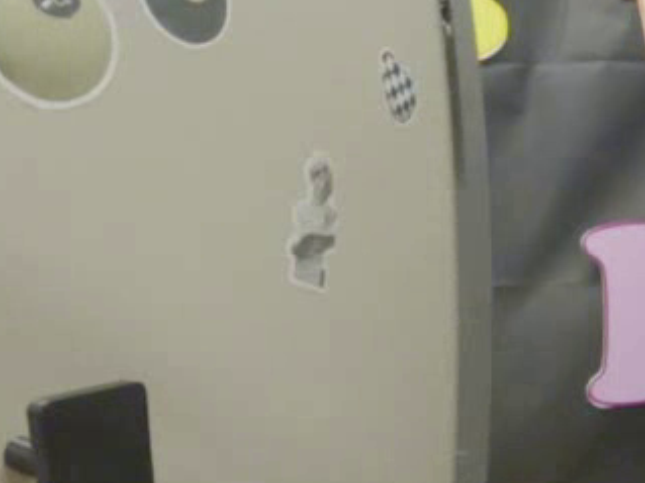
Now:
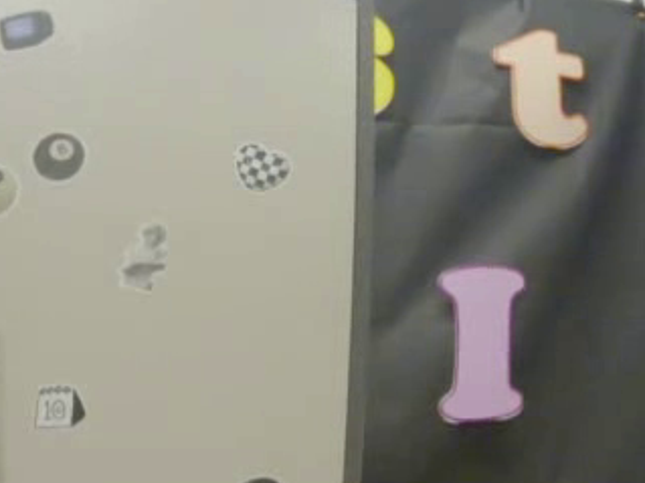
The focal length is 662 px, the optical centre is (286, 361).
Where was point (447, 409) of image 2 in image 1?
[597, 391]
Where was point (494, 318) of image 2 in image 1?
out of view
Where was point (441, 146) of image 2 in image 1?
[570, 87]
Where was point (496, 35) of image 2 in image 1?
out of view
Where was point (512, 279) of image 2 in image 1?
out of view
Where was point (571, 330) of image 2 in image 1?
out of view
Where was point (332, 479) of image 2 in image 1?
out of view
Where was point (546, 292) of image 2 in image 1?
out of view
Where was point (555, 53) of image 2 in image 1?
out of view
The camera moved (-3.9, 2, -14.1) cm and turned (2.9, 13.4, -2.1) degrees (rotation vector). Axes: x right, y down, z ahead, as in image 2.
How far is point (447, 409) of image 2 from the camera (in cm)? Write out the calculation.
Same point in image 1: (597, 391)
Lens distortion: too large to triangulate
Estimated depth: about 121.1 cm
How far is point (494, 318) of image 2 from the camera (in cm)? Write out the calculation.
Same point in image 1: out of view, so can't triangulate
Estimated depth: about 119.8 cm
